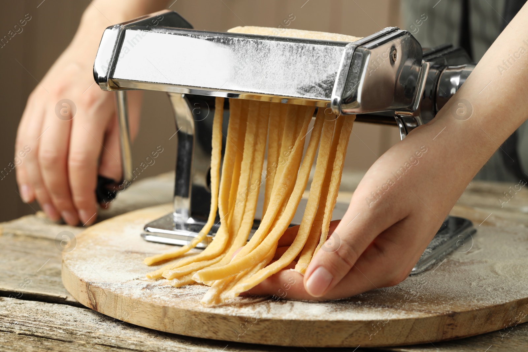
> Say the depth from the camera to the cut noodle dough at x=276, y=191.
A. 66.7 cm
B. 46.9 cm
B.
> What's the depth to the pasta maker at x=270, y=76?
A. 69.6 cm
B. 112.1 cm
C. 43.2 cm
C.
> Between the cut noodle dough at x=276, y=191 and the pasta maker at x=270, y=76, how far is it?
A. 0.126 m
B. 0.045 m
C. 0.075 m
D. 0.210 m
C.
